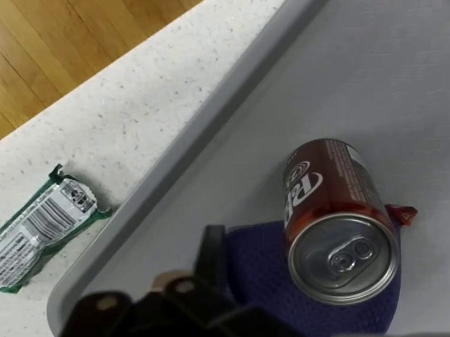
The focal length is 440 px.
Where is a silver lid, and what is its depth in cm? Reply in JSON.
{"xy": [343, 261], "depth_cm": 21.7}
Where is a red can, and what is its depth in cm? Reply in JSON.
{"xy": [340, 230], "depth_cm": 21.1}
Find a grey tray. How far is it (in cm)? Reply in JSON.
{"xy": [418, 67], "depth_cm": 27.7}
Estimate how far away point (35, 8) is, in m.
1.08
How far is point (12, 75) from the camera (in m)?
1.16
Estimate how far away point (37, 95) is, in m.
1.19
